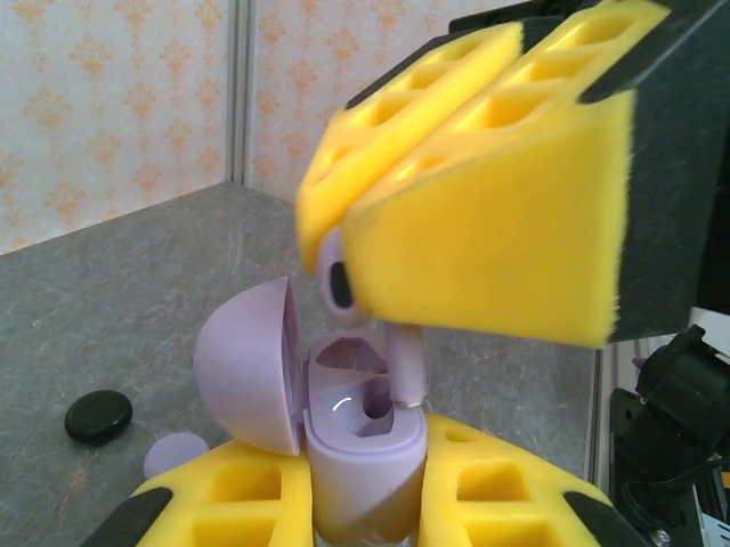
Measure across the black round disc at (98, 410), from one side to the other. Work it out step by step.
Physical size ≈ 4.8 cm
Edge pixels: (98, 390), (98, 446)
Size in pixels = 446 − 390 = 56 px
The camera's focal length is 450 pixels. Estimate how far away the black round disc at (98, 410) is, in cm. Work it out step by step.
Distance = focal length × physical size / size in pixels = 450 × 4.8 / 56 = 38.6 cm
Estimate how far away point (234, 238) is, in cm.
69.1
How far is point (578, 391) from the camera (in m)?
0.520
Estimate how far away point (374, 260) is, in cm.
6.1
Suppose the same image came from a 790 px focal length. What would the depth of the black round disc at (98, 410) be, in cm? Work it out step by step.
Distance = focal length × physical size / size in pixels = 790 × 4.8 / 56 = 67.7 cm
